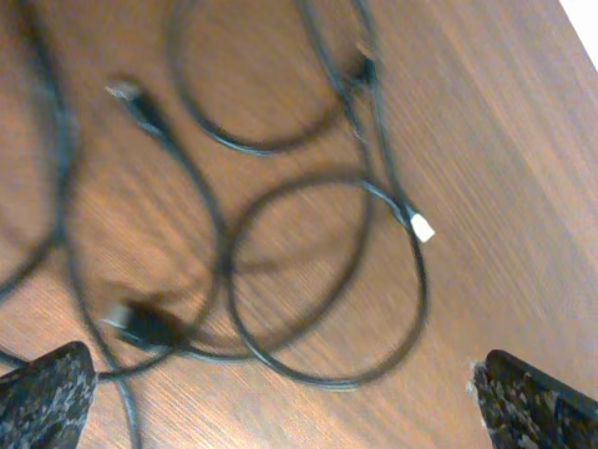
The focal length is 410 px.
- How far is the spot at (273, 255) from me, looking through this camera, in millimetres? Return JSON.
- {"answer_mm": 273}
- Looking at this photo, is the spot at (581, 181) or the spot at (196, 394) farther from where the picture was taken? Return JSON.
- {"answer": "spot at (581, 181)"}
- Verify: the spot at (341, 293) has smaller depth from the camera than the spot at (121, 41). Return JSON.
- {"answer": false}
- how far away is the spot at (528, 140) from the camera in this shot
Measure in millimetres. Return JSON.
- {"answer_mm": 379}
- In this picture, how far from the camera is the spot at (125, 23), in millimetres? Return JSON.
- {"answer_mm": 236}
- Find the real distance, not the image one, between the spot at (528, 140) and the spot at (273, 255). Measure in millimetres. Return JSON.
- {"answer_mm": 275}
